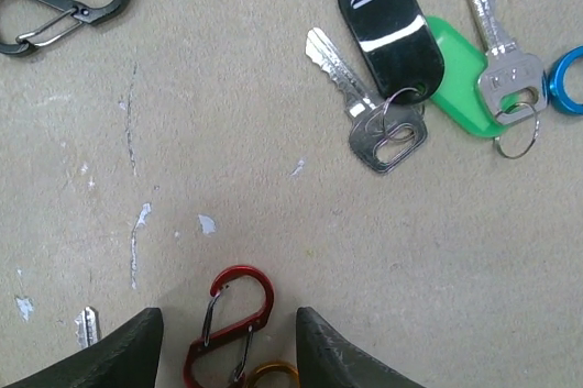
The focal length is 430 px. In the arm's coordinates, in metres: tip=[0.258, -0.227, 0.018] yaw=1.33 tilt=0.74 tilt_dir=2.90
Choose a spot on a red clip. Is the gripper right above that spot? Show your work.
Red clip: at (248, 326)
Spot straight below the gripper: (228, 313)
Offset right in the image ≈ 0.006 m
Offset up in the image ≈ -0.005 m
Image right, in the arm's axes = (cos(yaw), sin(yaw)) = (cos(1.33), sin(1.33)) = (0.238, 0.971)
Image up, in the arm's axes = (-sin(yaw), cos(yaw)) = (-0.971, 0.238)
Move = offset right × image right + offset up × image up = 0.006 × (0.238, 0.971) + (-0.005) × (-0.971, 0.238) = (0.006, 0.005) m
Goal = tip + move = (0.258, -0.227) + (0.006, 0.005) = (0.264, -0.222) m
Distance to move = √(0.006² + 0.005²) = 0.008 m
Lined up (within 0.02 m)? 0.008 < 0.02, so yes
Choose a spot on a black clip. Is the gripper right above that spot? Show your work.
Black clip: at (72, 10)
Spot straight below the gripper: (228, 313)
Offset right in the image ≈ -0.049 m
Offset up in the image ≈ 0.100 m
Image right, in the arm's axes = (cos(yaw), sin(yaw)) = (cos(1.33), sin(1.33)) = (0.238, 0.971)
Image up, in the arm's axes = (-sin(yaw), cos(yaw)) = (-0.971, 0.238)
Move = offset right × image right + offset up × image up = -0.049 × (0.238, 0.971) + 0.100 × (-0.971, 0.238) = (-0.109, -0.024) m
Goal = tip + move = (0.258, -0.227) + (-0.109, -0.024) = (0.149, -0.251) m
Distance to move = √((-0.109)² + (-0.024)²) = 0.112 m
Lined up (within 0.02 m)? 0.112 ≥ 0.02, so no
